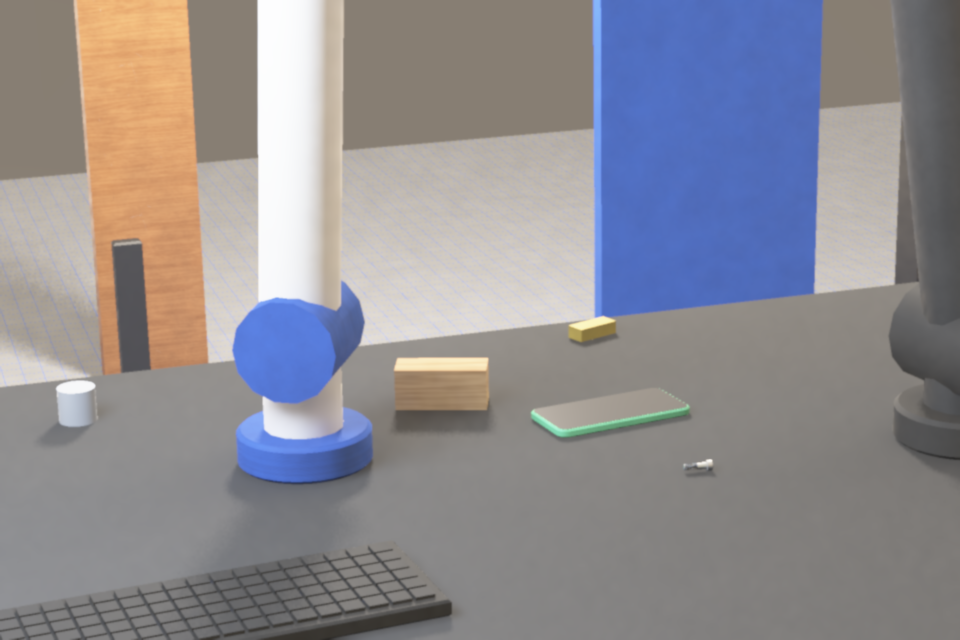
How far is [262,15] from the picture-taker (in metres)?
1.800

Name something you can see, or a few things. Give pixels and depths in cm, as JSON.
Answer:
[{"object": "phone", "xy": [609, 412], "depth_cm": 202.9}]

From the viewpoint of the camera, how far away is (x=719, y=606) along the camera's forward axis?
162.7 centimetres

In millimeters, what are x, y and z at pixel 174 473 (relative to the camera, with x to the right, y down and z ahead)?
(-278, 140, 1920)

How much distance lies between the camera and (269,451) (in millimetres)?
1881

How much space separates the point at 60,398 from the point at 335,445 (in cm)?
32.0

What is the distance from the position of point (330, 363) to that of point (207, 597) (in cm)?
30.2

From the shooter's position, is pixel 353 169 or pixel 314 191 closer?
pixel 314 191

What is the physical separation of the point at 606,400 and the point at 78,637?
0.675 m

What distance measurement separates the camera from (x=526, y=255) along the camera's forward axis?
541.9cm

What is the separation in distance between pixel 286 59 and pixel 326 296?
21.6 centimetres

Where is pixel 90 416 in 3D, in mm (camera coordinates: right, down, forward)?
(-379, 94, 2049)

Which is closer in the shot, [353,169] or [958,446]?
[958,446]

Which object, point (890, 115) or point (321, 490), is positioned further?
point (890, 115)

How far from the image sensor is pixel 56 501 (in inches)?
73.23

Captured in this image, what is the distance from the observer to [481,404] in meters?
2.065

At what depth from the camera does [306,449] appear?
6.158ft

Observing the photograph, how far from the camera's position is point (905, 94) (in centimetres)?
184.0
